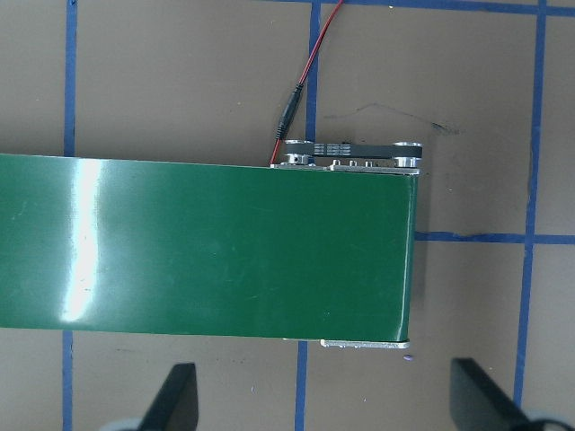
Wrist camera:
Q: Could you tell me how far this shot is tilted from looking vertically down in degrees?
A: 4
